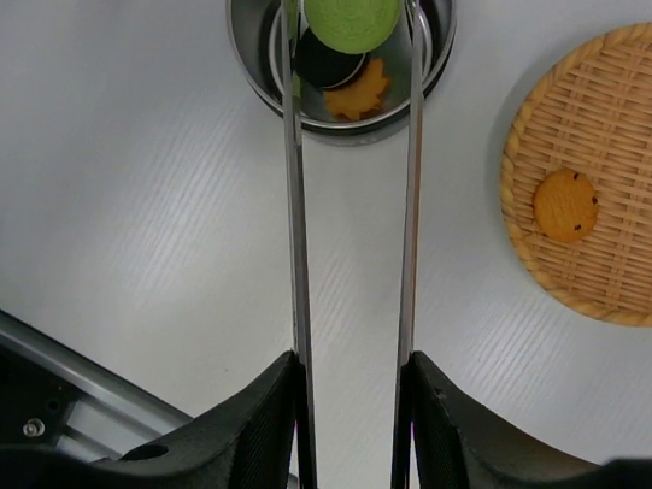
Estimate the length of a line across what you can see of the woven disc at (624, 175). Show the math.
Real span ≈ 17.3 cm
Edges: (624, 27), (624, 325)
Span in pixels = 325 - 27 = 298 px
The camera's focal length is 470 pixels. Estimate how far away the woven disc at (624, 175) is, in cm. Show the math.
Depth = focal length * real span / span in pixels = 470 * 17.3 / 298 = 27.3 cm
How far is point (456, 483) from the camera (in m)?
0.078
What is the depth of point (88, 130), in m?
0.315
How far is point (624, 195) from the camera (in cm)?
29.3
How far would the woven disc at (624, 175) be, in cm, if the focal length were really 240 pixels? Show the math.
Depth = focal length * real span / span in pixels = 240 * 17.3 / 298 = 13.9 cm
